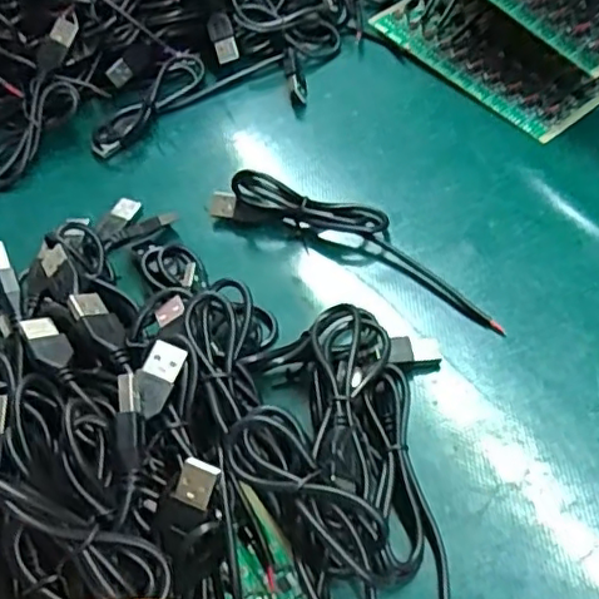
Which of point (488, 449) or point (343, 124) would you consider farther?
point (343, 124)

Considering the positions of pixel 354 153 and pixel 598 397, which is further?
pixel 354 153

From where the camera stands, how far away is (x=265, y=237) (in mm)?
361

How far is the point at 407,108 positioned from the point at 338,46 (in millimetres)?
75

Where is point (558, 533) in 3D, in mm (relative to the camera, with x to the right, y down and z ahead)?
(97, 87, 255)

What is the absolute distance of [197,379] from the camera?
256 mm

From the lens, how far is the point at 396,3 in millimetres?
448

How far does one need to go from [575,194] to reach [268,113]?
178 millimetres

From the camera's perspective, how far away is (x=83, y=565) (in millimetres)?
216

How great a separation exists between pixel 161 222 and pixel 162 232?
1.1 centimetres

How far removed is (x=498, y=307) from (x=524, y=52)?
176mm

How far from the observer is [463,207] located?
351mm

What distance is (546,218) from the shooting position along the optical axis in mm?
341

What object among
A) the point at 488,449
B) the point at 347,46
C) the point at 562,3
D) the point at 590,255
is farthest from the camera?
the point at 347,46

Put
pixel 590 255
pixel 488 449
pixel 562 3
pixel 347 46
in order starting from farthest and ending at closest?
pixel 347 46 → pixel 562 3 → pixel 590 255 → pixel 488 449

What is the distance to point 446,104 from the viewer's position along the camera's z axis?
396 mm

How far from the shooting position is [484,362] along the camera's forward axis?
11.78 inches

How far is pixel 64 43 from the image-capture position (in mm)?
399

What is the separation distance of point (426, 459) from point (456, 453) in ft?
0.042

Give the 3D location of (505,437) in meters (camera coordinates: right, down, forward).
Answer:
(0.084, 0.056, 0.280)

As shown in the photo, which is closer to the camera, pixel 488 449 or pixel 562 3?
pixel 488 449

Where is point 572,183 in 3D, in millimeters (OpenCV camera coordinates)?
(140, -60, 353)
